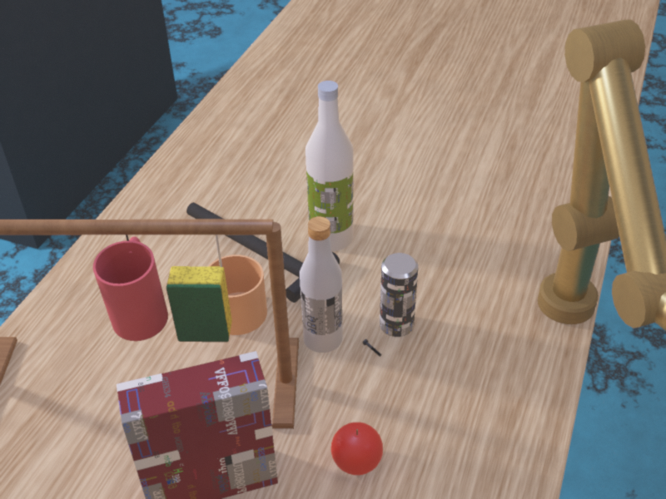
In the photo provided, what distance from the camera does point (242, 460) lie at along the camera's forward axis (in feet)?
3.404

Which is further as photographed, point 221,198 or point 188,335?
point 221,198

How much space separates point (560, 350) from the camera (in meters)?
1.254

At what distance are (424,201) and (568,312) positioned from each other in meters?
0.360

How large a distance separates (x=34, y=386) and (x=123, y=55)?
1.540 m

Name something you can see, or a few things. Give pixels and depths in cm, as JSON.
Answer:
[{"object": "bottle", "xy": [330, 170], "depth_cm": 130.4}]

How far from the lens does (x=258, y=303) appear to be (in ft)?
4.157

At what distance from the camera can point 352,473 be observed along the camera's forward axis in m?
1.079

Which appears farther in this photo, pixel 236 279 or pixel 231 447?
pixel 236 279

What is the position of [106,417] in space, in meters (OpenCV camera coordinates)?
(-0.319, 0.237, 1.177)

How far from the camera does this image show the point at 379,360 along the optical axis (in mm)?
1245

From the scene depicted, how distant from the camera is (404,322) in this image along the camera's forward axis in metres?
1.252

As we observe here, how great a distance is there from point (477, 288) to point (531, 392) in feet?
0.712

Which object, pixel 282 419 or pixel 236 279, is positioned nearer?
pixel 282 419

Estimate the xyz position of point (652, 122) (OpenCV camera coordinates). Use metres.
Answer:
(1.055, -0.419, 2.765)

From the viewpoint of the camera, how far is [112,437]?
1.152 m

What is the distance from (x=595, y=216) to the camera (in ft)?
3.835

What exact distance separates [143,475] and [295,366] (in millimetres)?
300
